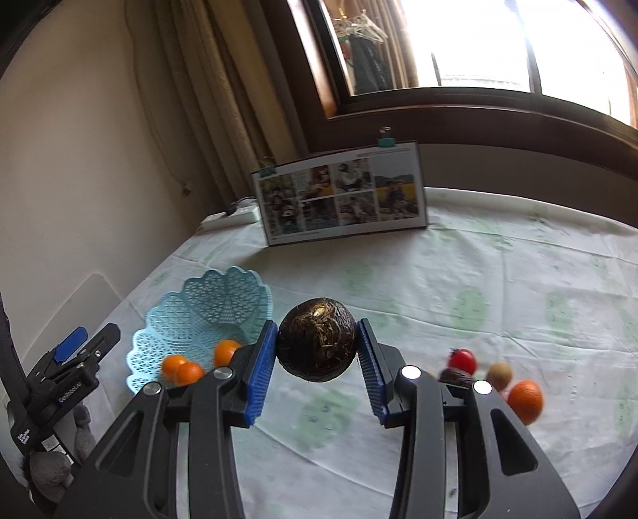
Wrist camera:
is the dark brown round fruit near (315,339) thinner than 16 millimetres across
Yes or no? No.
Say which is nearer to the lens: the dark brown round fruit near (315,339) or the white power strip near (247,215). dark brown round fruit
